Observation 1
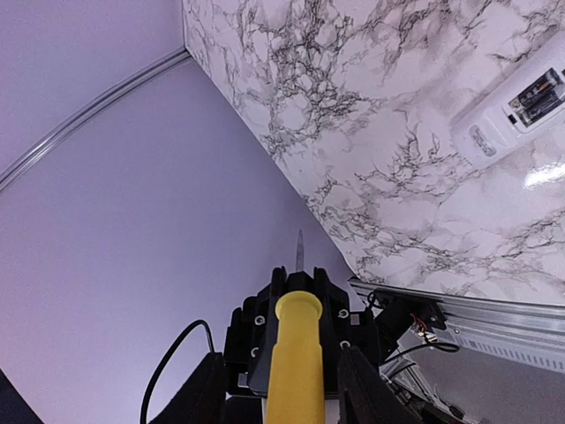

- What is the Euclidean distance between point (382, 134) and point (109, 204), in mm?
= 615
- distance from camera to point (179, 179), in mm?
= 692
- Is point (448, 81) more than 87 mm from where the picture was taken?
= yes
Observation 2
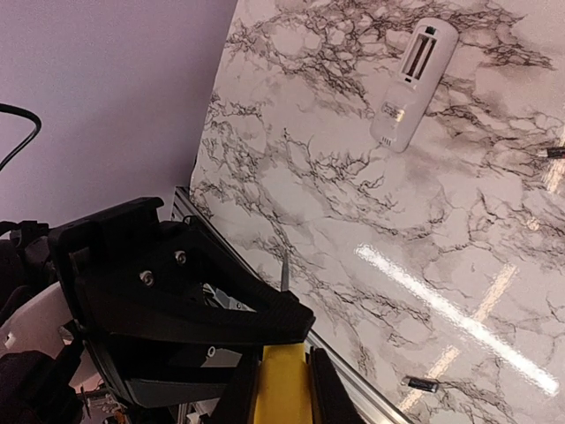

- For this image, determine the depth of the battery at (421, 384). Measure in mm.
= 259
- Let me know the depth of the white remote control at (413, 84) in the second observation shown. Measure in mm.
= 250
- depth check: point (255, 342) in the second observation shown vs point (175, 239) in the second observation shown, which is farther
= point (175, 239) in the second observation shown
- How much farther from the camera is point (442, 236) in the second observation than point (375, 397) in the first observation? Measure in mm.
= 194
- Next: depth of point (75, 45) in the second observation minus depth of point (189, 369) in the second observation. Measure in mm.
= 316
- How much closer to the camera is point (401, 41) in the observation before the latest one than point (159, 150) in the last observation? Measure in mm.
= 420
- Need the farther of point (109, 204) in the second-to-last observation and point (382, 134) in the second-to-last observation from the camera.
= point (109, 204) in the second-to-last observation
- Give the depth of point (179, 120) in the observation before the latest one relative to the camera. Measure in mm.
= 712
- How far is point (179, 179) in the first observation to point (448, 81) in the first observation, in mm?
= 610
